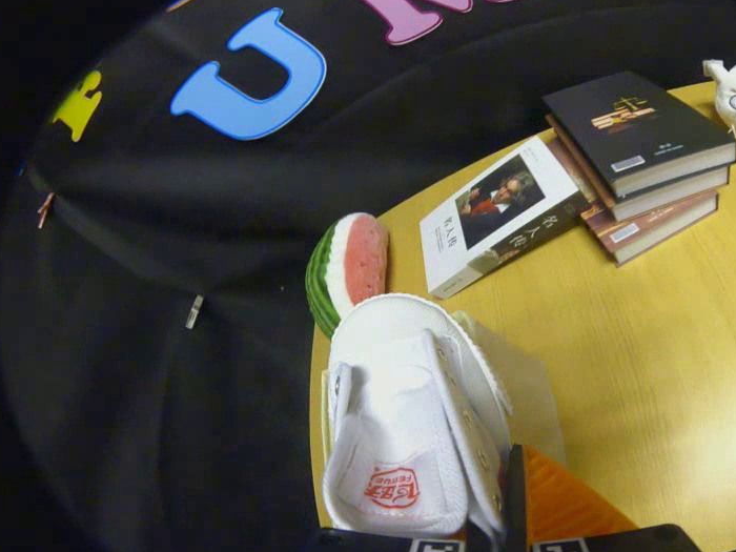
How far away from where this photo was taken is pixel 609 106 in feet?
1.068

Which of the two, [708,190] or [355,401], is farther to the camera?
[708,190]

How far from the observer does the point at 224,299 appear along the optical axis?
103.0 cm

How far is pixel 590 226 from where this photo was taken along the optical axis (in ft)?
1.136

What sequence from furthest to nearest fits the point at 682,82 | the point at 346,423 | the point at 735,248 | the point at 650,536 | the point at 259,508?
the point at 259,508
the point at 682,82
the point at 735,248
the point at 346,423
the point at 650,536

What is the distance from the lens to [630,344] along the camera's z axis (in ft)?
0.911

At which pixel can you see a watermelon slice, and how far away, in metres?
[348, 268], 0.565 metres

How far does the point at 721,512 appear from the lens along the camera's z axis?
0.107 metres

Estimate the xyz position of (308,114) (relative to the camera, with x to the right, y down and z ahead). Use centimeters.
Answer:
(-15.8, -38.0, 64.7)

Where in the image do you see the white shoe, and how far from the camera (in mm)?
(406, 417), 137 mm

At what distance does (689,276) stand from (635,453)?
0.782ft

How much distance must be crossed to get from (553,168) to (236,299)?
0.948 metres

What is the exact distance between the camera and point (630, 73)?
338 mm

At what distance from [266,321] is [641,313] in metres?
0.990

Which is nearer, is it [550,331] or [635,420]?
[635,420]

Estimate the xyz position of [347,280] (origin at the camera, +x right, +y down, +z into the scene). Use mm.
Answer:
(-34, 7, 556)

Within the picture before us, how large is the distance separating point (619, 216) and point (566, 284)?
122 mm

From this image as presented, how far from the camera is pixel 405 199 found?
0.806 meters

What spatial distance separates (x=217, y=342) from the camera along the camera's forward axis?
3.201 ft
